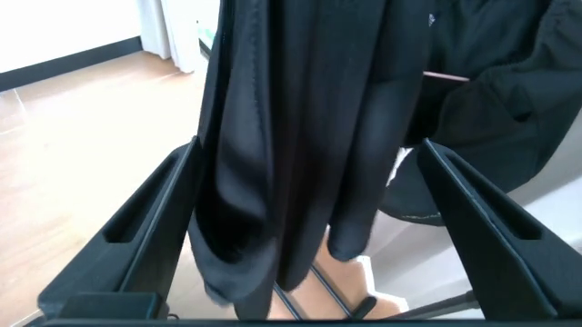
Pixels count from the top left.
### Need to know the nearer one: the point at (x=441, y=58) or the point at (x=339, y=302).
The point at (x=441, y=58).

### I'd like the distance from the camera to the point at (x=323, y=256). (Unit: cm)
Approx. 114.0 centimeters.

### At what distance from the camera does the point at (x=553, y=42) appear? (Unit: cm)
Approx. 29.8 centimeters.

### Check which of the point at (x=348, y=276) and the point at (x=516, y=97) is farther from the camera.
The point at (x=348, y=276).

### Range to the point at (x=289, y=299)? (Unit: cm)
Approx. 104.3 centimeters.

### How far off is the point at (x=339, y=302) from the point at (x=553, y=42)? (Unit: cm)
Approx. 99.6 centimeters.

